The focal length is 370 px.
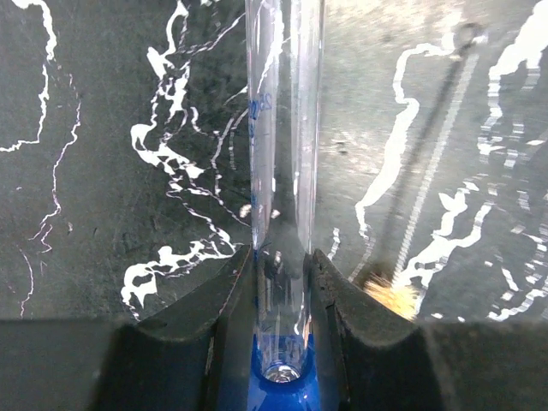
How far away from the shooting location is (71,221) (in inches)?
6.42

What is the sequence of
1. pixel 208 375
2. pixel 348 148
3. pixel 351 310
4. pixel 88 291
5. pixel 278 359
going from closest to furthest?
pixel 208 375 < pixel 351 310 < pixel 278 359 < pixel 348 148 < pixel 88 291

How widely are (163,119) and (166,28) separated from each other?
3.2 cm

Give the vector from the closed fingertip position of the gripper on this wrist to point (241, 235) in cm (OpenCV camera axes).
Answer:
(-1.8, -0.5, 2.0)

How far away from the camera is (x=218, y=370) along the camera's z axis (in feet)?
0.225

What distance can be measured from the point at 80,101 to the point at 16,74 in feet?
0.072

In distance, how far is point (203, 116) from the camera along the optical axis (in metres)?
0.143

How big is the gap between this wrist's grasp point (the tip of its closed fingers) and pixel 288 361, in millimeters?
41

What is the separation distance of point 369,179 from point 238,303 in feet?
0.291

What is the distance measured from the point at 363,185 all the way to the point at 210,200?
2.61 inches

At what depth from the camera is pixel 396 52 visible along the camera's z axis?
134mm

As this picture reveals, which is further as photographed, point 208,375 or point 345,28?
point 345,28

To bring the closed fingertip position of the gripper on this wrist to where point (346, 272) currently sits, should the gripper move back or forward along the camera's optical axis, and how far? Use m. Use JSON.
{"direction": "forward", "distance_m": 0.032}

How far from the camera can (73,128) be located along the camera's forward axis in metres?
0.144

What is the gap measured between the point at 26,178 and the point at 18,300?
0.228 ft

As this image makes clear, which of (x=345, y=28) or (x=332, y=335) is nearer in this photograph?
(x=332, y=335)

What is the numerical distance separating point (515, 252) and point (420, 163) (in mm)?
75

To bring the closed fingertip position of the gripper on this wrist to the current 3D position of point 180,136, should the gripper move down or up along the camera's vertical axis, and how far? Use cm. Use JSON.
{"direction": "up", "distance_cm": 4.6}

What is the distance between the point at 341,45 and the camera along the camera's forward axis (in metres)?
0.132

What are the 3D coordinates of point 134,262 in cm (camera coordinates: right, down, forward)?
(-6.4, 2.7, 17.4)

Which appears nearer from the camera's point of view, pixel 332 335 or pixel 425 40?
pixel 332 335

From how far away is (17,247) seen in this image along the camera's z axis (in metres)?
0.168

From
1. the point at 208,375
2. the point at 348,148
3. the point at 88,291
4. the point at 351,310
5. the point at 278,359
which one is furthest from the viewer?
the point at 88,291

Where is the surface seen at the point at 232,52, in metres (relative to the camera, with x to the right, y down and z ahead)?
(-0.015, -0.054, 0.133)

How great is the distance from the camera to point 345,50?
0.437ft

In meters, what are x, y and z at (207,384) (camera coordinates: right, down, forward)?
(-0.011, 0.029, 0.061)

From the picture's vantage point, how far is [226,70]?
5.33 inches
